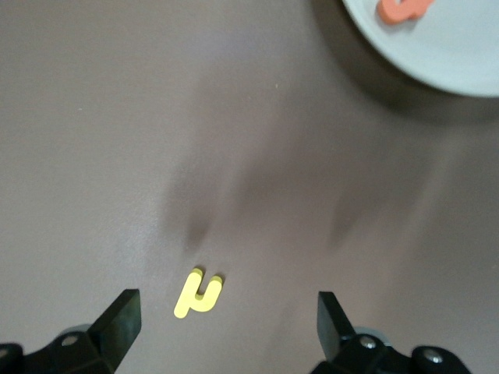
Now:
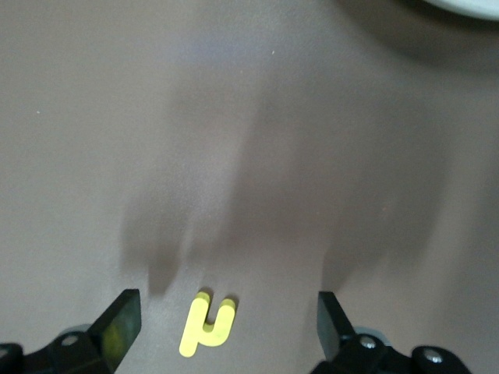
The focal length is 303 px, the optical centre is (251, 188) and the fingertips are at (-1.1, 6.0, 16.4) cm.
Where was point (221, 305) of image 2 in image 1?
[211, 280]
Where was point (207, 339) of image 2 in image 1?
[197, 305]
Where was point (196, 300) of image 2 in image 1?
[192, 274]
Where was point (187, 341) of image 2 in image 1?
[181, 305]
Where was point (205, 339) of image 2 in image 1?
[195, 305]
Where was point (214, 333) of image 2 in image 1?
[203, 301]
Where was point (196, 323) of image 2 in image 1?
[190, 292]
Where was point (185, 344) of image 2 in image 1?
[179, 307]
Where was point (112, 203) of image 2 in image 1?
[133, 190]
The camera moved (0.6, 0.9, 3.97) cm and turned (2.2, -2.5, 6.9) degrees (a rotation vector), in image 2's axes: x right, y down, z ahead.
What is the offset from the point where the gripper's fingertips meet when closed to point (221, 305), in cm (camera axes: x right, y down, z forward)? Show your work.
Same point in image 1: (211, 280)
Lens distortion: small
Corrected for the turn = (211, 280) rotated by (-2.2, 2.5, -6.9) degrees = (236, 296)
Disparity in x = 236 - 221 = 15 px
Pixels from centre = 236 - 251 = -15 px
Depth = (focal length * move right - pixels from centre * move ahead) / disparity = (303 * 0.6 - (-15) * 3.97) / 15 = (181.8 - (-59.55)) / 15 = 241.35 / 15 = 16.1 cm
Right of the camera = (x - centre x) * depth / focal length = (221 - 251) * 16.1 / 303 = -1.6 cm
Down from the camera = (y - centre y) * depth / focal length = (305 - 188) * 16.1 / 303 = 6.2 cm
From the fingertips = (right, down, depth) - fingertips = (-1.6, 6.2, 16.1) - (-1.1, 6.0, 16.4) = (-0.5, 0.2, -0.3) cm
Between the fingers? yes
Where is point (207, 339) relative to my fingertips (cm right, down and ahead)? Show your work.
Same point in image 1: (197, 305)
Lens distortion: small
Corrected for the turn = (197, 305) rotated by (-2.2, 2.5, -6.9) degrees = (225, 323)
Disparity in x = 225 - 207 = 18 px
Pixels from centre = 225 - 251 = -26 px
Depth = (focal length * move right - pixels from centre * move ahead) / disparity = (303 * 0.6 - (-26) * 3.97) / 18 = (181.8 - (-103.22)) / 18 = 285.02 / 18 = 15.8 cm
Right of the camera = (x - centre x) * depth / focal length = (207 - 251) * 15.8 / 303 = -2.3 cm
Down from the camera = (y - centre y) * depth / focal length = (339 - 188) * 15.8 / 303 = 7.9 cm
From the fingertips = (right, down, depth) - fingertips = (-2.3, 7.9, 15.8) - (-1.1, 6.0, 16.4) = (-1.2, 1.9, -0.6) cm
Between the fingers? no
